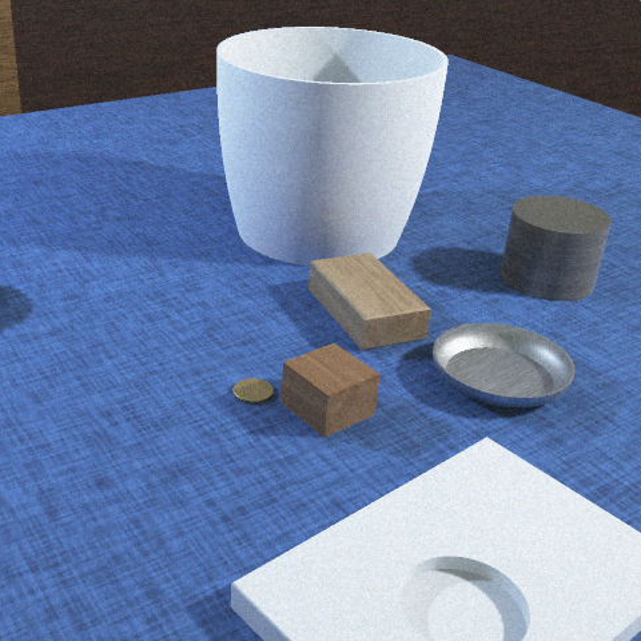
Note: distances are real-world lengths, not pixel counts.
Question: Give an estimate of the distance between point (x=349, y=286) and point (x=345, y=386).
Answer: Around 3.7 inches

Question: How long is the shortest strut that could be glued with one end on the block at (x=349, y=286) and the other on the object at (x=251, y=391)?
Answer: Around 2.2 inches

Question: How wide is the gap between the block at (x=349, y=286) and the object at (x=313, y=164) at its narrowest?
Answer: Around 0.6 inches

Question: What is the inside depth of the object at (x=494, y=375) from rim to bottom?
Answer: Around 0.4 inches

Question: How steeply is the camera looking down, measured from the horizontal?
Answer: Around 30°

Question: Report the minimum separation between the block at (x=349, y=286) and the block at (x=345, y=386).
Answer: Around 1.3 inches

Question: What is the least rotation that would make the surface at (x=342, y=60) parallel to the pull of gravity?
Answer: Around 2°

